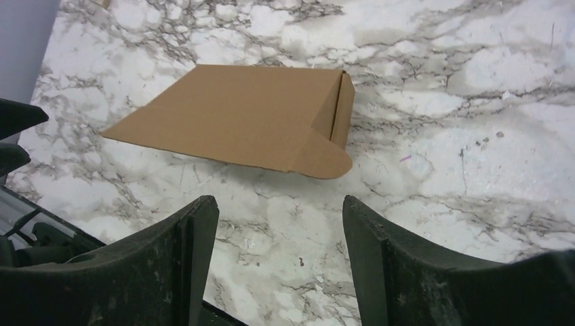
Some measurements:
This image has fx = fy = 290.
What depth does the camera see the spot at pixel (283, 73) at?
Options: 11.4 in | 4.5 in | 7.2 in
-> 11.4 in
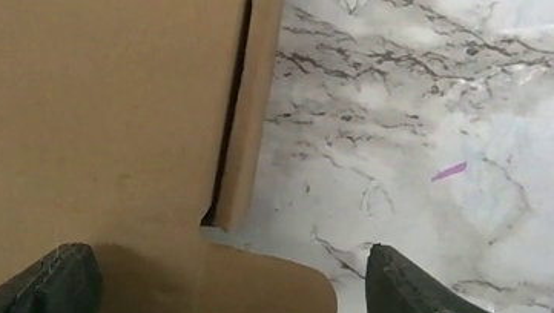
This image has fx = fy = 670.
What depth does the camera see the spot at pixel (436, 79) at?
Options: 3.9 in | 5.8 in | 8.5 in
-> 8.5 in
